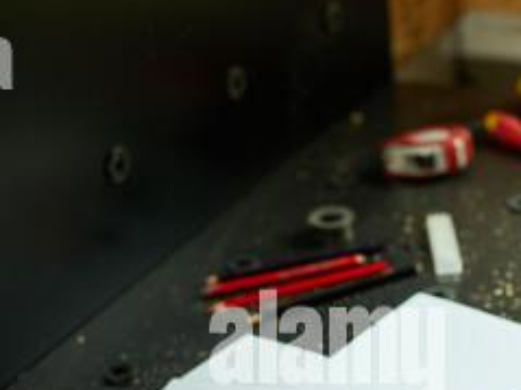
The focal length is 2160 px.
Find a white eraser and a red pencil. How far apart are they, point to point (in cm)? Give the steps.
White eraser: at (443, 245), depth ≈ 176.5 cm
Red pencil: at (310, 284), depth ≈ 173.3 cm
Difference across the image ≈ 11.4 cm
Depth difference = 176.5 − 173.3 = 3.2 cm
Distance = √(difference across the image² + depth difference²) = √(11.4² + 3.2²) = 11.8 cm
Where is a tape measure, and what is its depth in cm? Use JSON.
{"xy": [428, 153], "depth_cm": 185.6}
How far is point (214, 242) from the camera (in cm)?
181.1
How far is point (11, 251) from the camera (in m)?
1.62
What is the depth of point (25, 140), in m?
1.61
